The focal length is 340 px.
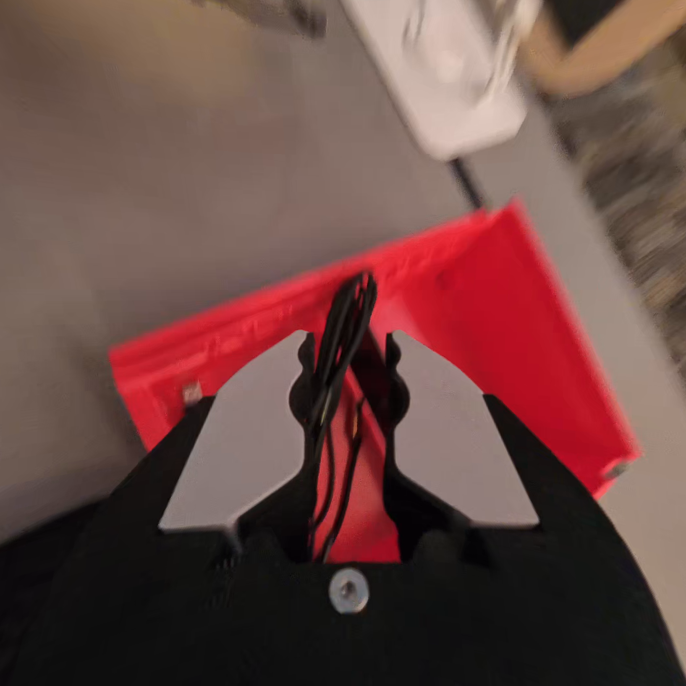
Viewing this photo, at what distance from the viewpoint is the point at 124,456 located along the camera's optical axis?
0.238 metres

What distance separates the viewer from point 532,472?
0.231 feet

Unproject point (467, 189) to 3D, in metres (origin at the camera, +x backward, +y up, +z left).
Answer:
(-0.380, 0.170, -0.142)

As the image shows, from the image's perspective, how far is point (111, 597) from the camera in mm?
53

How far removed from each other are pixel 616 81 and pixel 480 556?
2.696 m

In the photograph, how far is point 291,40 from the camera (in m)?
0.346

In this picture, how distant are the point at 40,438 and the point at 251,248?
199 mm

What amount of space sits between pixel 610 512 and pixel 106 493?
1.575ft

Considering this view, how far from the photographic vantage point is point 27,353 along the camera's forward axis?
0.770 feet

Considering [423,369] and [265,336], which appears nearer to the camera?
[423,369]

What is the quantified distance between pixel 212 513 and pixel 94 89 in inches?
14.22

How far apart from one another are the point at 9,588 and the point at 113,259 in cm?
21.3

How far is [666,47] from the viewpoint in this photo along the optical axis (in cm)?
204.8

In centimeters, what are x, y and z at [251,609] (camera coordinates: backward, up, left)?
(-4.7, -3.8, 1.3)

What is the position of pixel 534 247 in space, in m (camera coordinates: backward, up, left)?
(-0.251, 0.071, -0.145)

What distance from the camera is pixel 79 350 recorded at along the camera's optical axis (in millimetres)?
244

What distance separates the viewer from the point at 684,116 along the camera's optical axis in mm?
1966

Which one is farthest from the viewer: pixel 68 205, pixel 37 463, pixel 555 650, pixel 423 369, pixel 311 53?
pixel 311 53

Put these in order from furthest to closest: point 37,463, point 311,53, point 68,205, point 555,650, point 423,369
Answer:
1. point 311,53
2. point 68,205
3. point 37,463
4. point 423,369
5. point 555,650

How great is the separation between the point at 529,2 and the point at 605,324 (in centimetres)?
33.6

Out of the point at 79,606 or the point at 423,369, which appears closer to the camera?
the point at 79,606

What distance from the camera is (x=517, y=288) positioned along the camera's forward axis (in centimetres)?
27.5
